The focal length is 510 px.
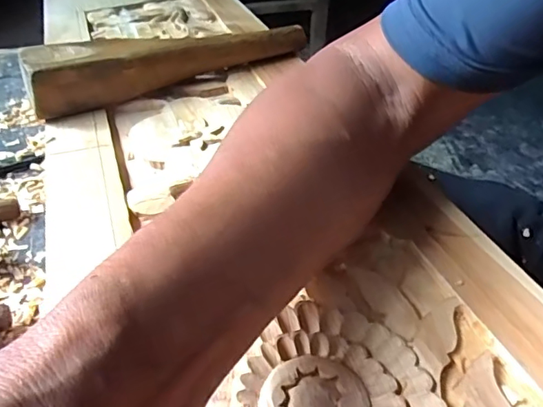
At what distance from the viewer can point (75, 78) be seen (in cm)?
39.3

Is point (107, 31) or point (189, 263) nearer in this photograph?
point (189, 263)

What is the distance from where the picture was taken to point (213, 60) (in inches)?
18.64

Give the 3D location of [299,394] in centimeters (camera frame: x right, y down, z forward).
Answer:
(1.2, 8.5, 23.3)

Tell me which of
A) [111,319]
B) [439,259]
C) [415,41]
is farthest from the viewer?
[439,259]

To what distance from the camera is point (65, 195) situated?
0.361 m

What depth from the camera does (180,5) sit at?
662mm

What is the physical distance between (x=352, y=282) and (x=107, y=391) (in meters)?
0.181

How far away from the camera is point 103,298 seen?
0.489ft

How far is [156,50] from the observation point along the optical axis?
1.435 feet

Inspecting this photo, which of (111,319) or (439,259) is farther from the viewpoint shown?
(439,259)

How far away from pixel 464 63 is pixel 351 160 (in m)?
0.076

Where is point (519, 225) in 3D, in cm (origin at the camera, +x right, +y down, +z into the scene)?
(24.4, 2.0, 52.2)

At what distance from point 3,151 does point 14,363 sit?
1.300ft

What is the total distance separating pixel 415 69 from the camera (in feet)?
0.884

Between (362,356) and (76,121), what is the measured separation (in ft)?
0.970

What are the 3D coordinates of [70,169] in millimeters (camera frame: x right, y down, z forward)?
(-148, -26, 364)

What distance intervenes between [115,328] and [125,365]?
0.41 inches

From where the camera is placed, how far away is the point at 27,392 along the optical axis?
12.1cm

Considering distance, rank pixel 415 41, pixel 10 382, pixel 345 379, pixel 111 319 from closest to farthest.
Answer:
pixel 10 382
pixel 111 319
pixel 345 379
pixel 415 41

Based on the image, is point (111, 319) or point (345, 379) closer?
point (111, 319)

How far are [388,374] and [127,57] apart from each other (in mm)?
319

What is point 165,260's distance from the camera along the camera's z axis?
0.169m
